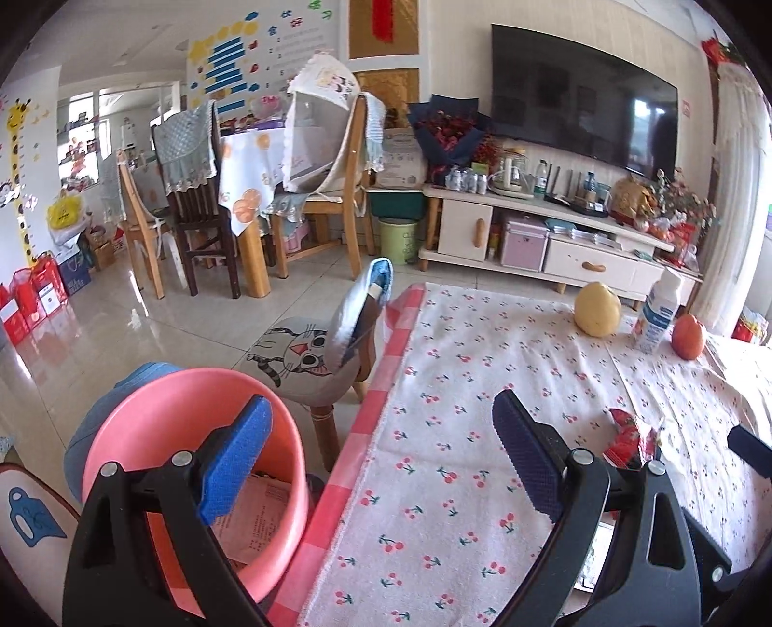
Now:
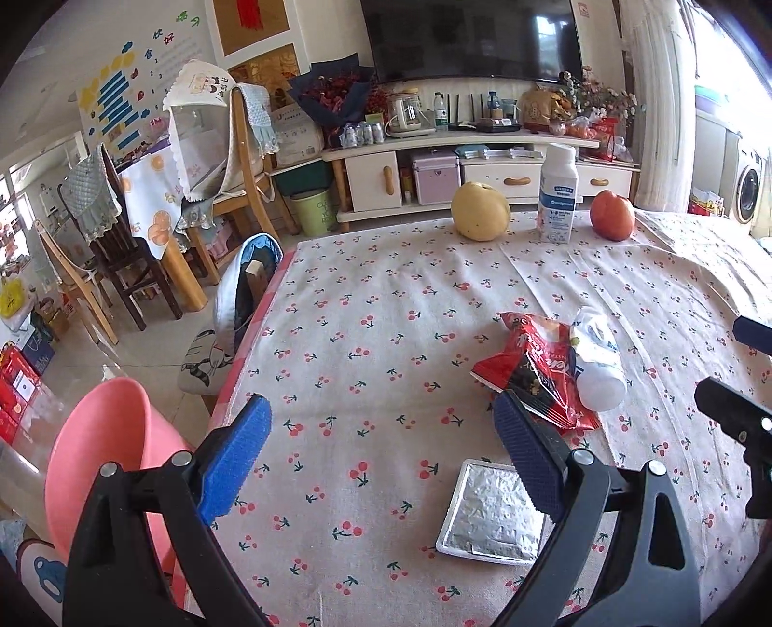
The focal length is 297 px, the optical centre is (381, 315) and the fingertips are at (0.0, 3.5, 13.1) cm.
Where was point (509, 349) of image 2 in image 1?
[623, 440]
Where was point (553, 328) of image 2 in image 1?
[646, 428]
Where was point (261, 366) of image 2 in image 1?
[408, 406]
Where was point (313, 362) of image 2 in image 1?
[463, 416]
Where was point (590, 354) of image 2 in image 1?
[667, 453]
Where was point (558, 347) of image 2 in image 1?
[648, 444]
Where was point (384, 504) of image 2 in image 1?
[525, 549]
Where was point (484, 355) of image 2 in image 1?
[596, 440]
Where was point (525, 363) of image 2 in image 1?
[638, 454]
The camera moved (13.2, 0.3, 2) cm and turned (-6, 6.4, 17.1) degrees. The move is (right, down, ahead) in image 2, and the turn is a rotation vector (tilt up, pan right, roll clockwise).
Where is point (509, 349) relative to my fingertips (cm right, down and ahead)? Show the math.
In image 1: (623, 440)
Lens distortion: too large to triangulate
Depth ~ 19.6 cm
Right of the camera ~ 9.1 cm
Down from the camera ~ 2.5 cm
Offset = (right, down, depth) - fingertips = (9.1, 2.5, 19.6) - (0.0, 3.5, 13.1) = (9.1, -1.0, 6.5) cm
Is that point where the fingertips would close? no
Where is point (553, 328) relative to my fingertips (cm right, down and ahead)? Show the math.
In image 1: (646, 428)
Lens distortion: too large to triangulate
Depth ~ 21.5 cm
Right of the camera ~ 14.2 cm
Down from the camera ~ 1.1 cm
Offset = (right, down, depth) - fingertips = (14.2, 1.1, 21.5) - (0.0, 3.5, 13.1) = (14.2, -2.4, 8.4) cm
Is that point where the fingertips would close? no
